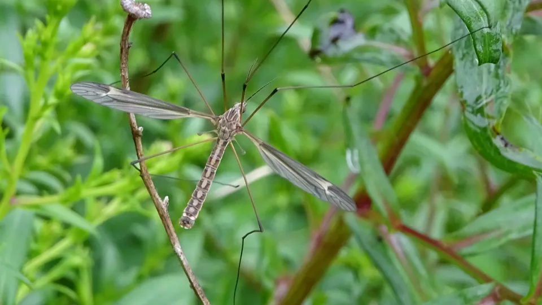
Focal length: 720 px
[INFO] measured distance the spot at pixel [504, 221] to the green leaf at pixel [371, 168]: 0.023 m.
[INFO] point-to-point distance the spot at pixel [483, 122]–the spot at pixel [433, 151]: 0.061 m.
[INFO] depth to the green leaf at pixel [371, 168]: 0.110 m.
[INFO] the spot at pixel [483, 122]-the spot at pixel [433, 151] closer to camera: The spot at pixel [483, 122].
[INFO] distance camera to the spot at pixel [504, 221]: 0.112 m.
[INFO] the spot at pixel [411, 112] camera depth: 0.108 m.
